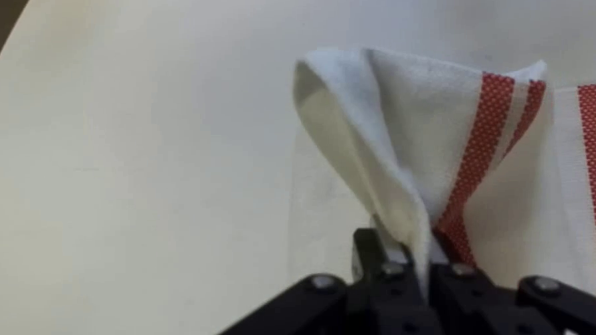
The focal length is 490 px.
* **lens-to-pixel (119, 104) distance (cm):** 35.5
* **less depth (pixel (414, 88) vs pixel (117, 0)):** pixel (414, 88)
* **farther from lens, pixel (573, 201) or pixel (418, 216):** pixel (573, 201)
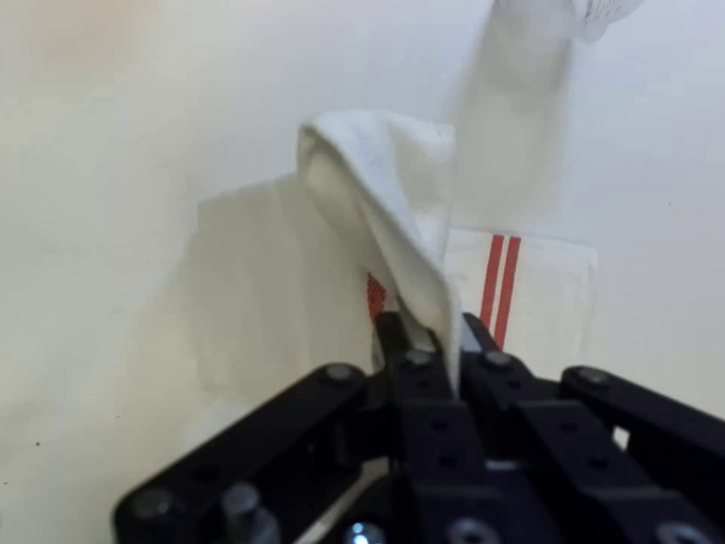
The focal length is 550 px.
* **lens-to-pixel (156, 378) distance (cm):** 44.2
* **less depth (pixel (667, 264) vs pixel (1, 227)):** pixel (1, 227)
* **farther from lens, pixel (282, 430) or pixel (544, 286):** pixel (544, 286)
